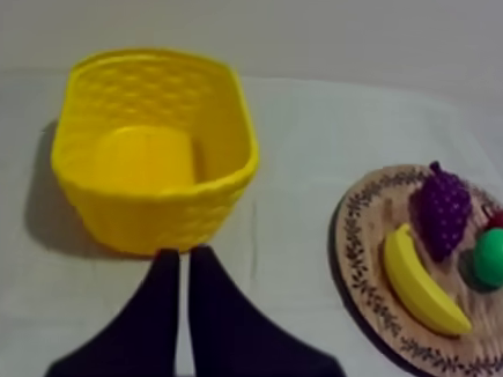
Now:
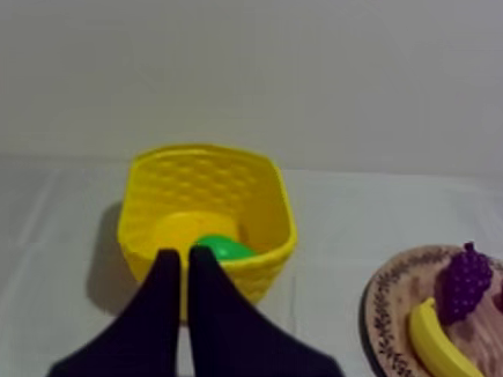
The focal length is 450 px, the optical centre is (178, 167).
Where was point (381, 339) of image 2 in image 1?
[353, 271]
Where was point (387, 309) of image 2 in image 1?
[359, 236]
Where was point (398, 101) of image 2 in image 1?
[367, 7]
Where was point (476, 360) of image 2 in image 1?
[455, 295]
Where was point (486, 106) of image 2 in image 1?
[461, 20]
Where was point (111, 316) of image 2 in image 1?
[53, 251]
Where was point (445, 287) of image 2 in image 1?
[422, 212]
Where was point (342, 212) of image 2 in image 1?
[306, 124]
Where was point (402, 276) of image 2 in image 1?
[374, 199]
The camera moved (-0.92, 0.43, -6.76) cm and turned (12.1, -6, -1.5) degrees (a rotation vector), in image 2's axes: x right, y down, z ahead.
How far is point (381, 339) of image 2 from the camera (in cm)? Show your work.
In image 1: (353, 271)
Lens distortion: too large to triangulate
Depth by eye ≈ 45.6 cm
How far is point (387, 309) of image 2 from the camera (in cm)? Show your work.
In image 1: (359, 236)
Lens distortion: too large to triangulate
Depth by eye ≈ 49.8 cm
